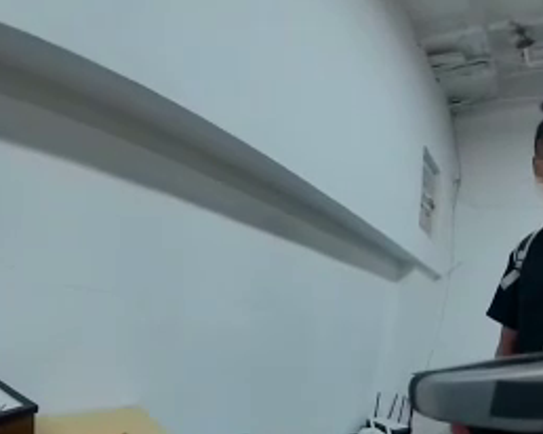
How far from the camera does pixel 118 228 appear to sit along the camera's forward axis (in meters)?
0.742

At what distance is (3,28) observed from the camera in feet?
1.446

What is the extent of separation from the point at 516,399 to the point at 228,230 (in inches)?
36.52

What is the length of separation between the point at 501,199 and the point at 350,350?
209.7cm

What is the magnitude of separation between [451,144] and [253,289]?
106.27 inches

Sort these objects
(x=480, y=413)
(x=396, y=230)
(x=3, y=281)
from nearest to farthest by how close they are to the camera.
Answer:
1. (x=480, y=413)
2. (x=3, y=281)
3. (x=396, y=230)

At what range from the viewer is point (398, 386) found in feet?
7.272

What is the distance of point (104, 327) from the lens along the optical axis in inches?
27.01

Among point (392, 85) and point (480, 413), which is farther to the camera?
point (392, 85)

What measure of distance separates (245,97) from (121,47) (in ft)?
1.173

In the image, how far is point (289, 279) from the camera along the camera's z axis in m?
1.233

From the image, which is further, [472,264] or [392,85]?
[472,264]

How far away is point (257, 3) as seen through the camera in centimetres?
94.7

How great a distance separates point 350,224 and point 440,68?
208.5 cm

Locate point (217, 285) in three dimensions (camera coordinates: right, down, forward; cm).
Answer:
(-16.8, 21.2, 96.6)

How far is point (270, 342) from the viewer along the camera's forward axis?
113.8cm

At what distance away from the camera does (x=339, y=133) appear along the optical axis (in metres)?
1.266

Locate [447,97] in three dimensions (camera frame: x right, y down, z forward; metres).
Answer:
(1.705, -1.212, 2.933)

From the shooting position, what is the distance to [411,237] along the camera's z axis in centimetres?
190.0

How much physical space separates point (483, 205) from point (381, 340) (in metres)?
1.674

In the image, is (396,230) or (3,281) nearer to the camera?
(3,281)

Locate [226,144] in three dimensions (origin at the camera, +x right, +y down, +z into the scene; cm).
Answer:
(-12.2, -20.2, 87.8)

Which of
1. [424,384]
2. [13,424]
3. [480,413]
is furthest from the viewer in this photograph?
[13,424]
